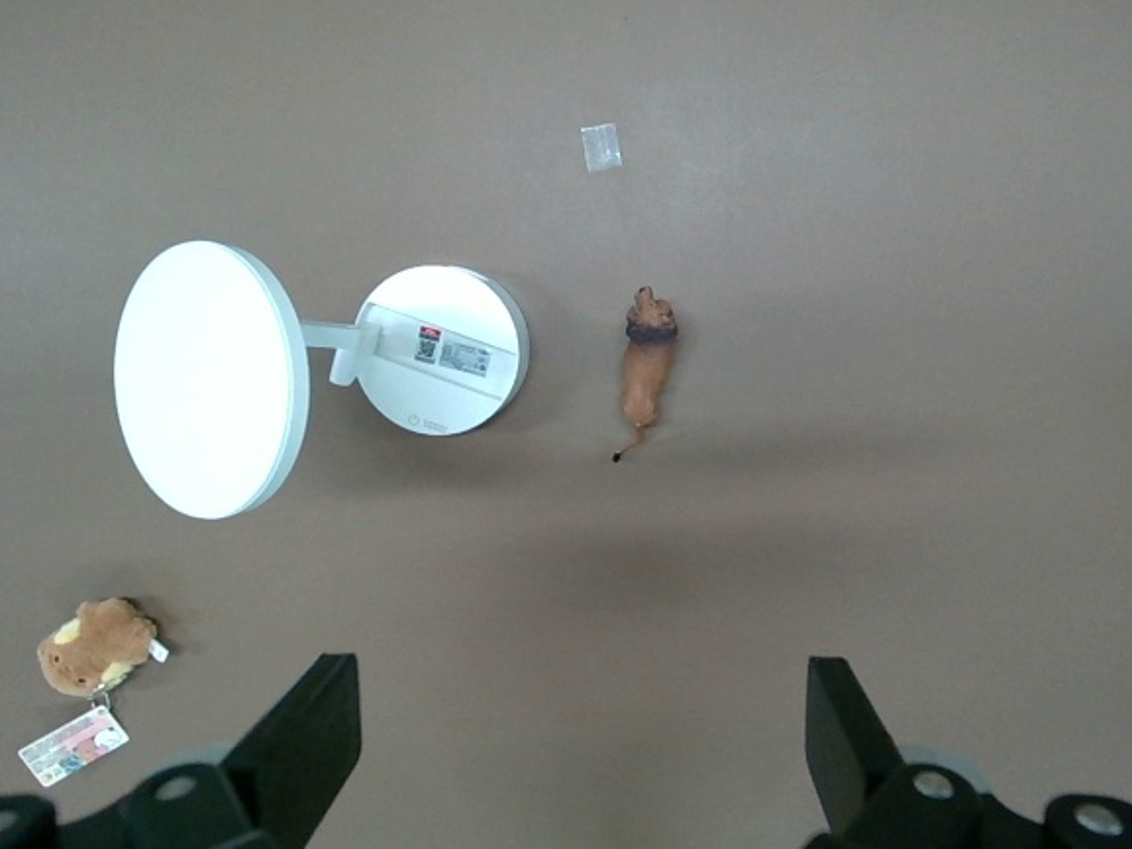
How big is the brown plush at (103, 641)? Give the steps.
True span ≈ 7.9 cm
Edge pixels: (56, 686), (137, 610)
Span in pixels = sqrt((137 - 56)^2 + (686 - 610)^2) = 111 px
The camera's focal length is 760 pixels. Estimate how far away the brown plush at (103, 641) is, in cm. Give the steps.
Distance = focal length * true span / span in pixels = 760 * 7.9 / 111 = 54.1 cm
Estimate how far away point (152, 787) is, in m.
0.103
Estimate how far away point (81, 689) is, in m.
0.575
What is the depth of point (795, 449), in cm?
54.6
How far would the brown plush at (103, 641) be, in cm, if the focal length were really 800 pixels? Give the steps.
Distance = focal length * true span / span in pixels = 800 * 7.9 / 111 = 56.9 cm
